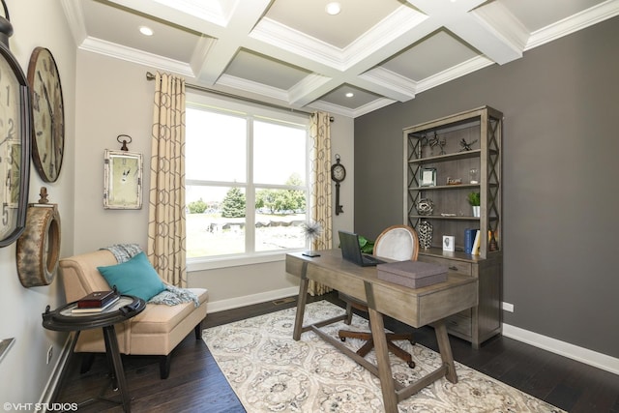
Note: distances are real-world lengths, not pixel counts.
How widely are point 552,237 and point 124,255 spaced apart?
152 inches

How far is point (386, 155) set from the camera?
4.09 metres

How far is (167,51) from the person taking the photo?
294cm

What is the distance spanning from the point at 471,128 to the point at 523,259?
146cm

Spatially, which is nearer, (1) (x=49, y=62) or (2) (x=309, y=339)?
(1) (x=49, y=62)

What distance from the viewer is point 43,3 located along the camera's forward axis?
1.69 metres

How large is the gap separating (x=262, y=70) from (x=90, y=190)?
2.23 meters

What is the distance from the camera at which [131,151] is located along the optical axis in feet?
9.61

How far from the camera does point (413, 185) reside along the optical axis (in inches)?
142

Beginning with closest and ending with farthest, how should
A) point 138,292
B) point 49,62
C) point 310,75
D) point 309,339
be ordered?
1. point 49,62
2. point 138,292
3. point 309,339
4. point 310,75

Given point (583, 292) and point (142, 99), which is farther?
point (142, 99)

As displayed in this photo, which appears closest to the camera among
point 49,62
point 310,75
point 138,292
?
point 49,62

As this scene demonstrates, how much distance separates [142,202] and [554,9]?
413 centimetres

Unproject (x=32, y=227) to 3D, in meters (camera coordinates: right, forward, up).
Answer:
(-1.41, 1.42, -0.11)

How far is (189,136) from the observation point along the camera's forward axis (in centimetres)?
334

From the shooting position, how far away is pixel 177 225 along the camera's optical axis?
304 centimetres

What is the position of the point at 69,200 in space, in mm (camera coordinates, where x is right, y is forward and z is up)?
(-2149, 2490, 52)

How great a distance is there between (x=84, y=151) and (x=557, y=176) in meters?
4.42

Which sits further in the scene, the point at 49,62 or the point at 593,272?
the point at 593,272

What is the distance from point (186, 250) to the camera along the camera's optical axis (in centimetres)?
321

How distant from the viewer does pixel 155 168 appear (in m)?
2.93

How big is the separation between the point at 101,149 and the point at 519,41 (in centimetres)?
414

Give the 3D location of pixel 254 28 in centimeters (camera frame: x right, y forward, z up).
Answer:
(-48, 242, 155)
